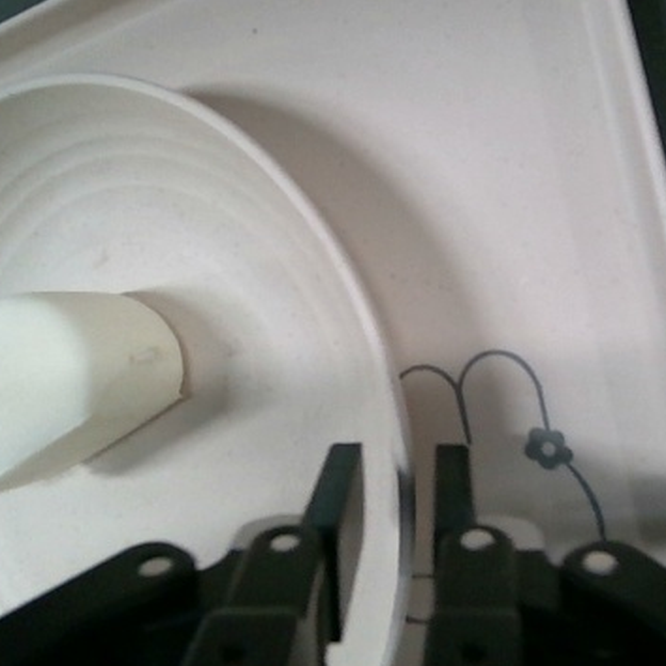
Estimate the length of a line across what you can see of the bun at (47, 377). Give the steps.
Real span: about 4.6 cm
Edges: (19, 294), (76, 464)
Apparent span = sqrt((76 - 19)^2 + (464 - 294)^2) = 179 px
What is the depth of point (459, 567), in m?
0.113
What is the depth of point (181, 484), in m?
0.200
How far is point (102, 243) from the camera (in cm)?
20.9
